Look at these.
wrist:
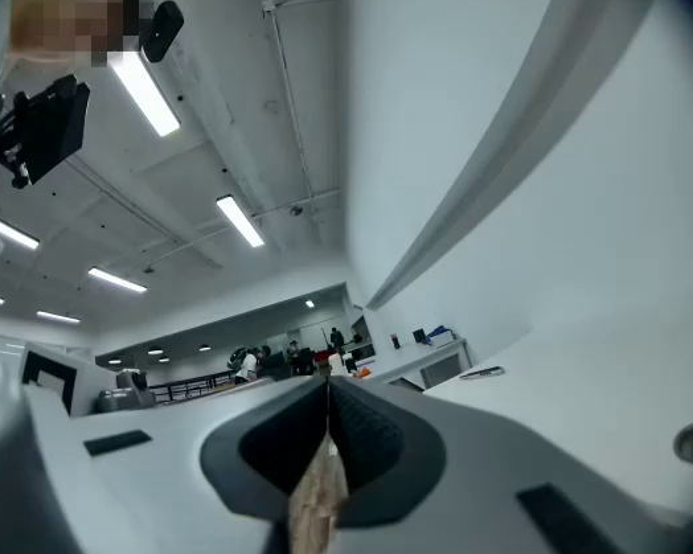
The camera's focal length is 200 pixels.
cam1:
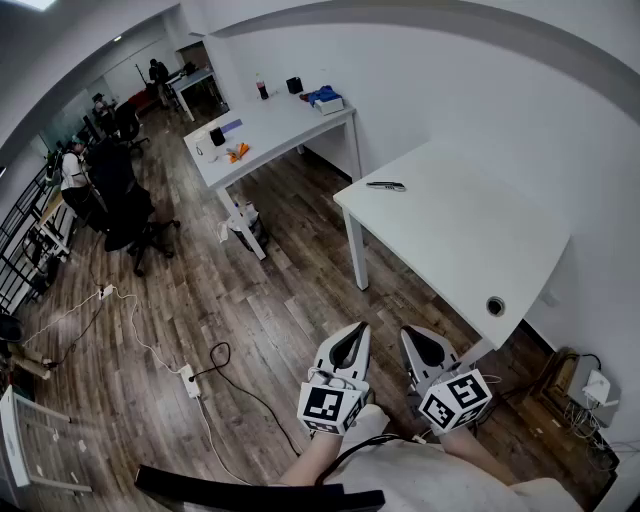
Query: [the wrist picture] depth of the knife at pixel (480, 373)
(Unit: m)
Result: 0.585 m
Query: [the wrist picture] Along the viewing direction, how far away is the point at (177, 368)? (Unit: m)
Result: 4.104 m
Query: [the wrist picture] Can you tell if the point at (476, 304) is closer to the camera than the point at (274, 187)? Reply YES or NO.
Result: YES
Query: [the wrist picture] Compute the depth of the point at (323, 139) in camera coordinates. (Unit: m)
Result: 2.136 m
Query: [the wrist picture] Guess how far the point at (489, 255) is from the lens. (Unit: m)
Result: 0.916 m
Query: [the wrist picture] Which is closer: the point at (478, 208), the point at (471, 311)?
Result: the point at (478, 208)
